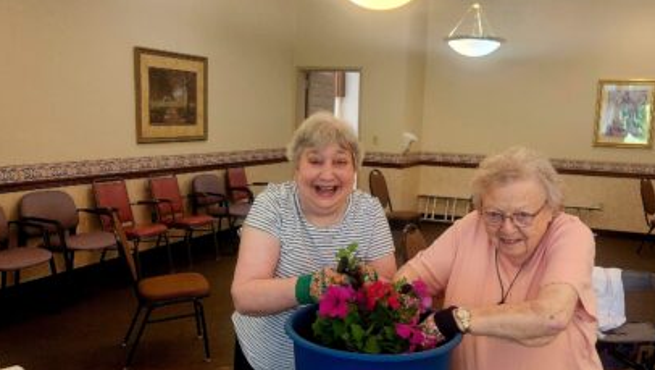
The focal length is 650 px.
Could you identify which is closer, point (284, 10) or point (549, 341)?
point (549, 341)

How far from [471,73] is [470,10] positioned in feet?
2.74

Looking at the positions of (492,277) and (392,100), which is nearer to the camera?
(492,277)

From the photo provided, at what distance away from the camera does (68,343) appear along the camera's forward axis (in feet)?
13.7

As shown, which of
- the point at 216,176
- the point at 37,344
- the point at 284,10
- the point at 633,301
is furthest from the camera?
the point at 284,10

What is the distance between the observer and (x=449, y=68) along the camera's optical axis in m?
9.00

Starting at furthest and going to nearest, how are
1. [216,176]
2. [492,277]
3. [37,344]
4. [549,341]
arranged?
[216,176] > [37,344] > [492,277] > [549,341]

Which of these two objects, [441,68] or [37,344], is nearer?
[37,344]

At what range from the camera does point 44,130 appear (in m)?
5.32

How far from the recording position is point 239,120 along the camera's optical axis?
7865 millimetres

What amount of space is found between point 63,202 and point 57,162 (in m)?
0.36

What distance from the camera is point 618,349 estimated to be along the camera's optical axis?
2891mm

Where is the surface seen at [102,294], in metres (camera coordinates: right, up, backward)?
(-1.80, -0.88, -5.32)

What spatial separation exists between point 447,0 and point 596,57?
2126 mm

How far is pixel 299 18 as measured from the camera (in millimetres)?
8933

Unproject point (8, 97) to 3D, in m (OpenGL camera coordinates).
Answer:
(-2.34, 0.64, -4.99)

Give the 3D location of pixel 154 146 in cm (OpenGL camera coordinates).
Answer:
(-169, 38, -652)

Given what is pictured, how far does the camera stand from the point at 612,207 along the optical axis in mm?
8221

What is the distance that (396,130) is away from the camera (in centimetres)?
867

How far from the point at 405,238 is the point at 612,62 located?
5834 millimetres

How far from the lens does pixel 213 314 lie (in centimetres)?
485

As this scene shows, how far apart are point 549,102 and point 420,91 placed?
1.77 meters

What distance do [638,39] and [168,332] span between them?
6705 millimetres
